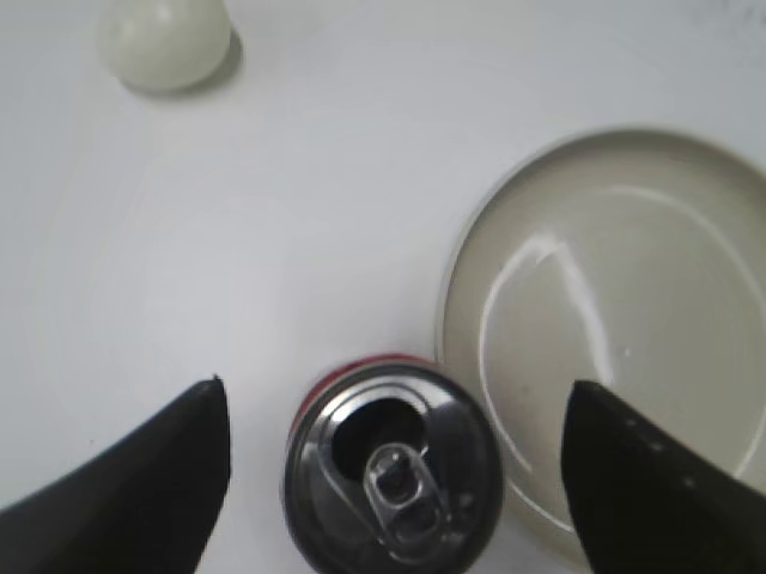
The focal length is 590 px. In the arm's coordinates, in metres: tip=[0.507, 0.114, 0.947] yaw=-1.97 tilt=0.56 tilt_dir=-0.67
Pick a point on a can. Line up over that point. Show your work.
Can: at (391, 483)
Where the gripper would land: (365, 414)
Offset right in the picture ≈ 0.006 m
Offset up in the picture ≈ -0.017 m
Picture right, in the arm's axes = (cos(yaw), sin(yaw)) = (cos(-1.97), sin(-1.97)) = (-0.389, -0.921)
Picture up, in the arm's axes = (-sin(yaw), cos(yaw)) = (0.921, -0.389)
Move = offset right × picture right + offset up × picture up = 0.006 × (-0.389, -0.921) + (-0.017) × (0.921, -0.389) = (-0.018, 0.001) m
Goal = tip + move = (0.507, 0.114) + (-0.018, 0.001) = (0.489, 0.115) m
Length of the move = √((-0.018)² + 0.001²) = 0.018 m
Lined up before moving (within 0.02 m)? 0.018 < 0.02, so yes
